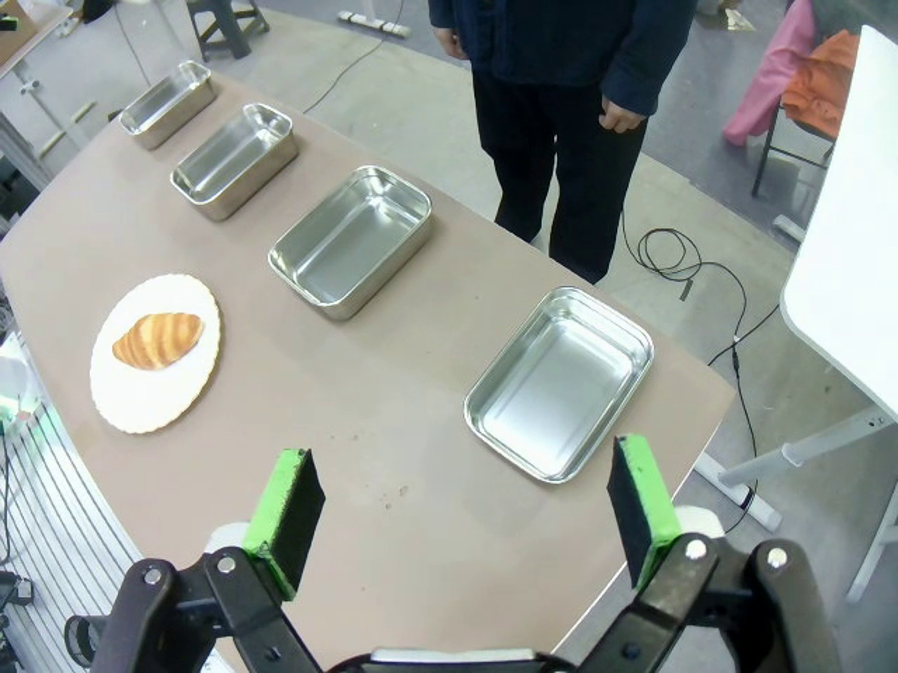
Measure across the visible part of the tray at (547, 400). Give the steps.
Actual size ≈ 13.7 cm
Edge pixels: (507, 345), (613, 421)
Size in pixels = √((613 − 507)² + (421 − 345)²) = 130 px
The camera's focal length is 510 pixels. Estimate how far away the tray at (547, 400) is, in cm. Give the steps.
Depth = focal length × actual size ÷ size in pixels = 510 × 13.7 ÷ 130 = 53.7 cm
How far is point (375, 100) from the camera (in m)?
2.05
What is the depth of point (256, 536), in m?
0.10
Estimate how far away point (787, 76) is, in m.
1.34
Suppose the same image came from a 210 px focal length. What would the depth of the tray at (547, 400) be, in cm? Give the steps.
Depth = focal length × actual size ÷ size in pixels = 210 × 13.7 ÷ 130 = 22.1 cm
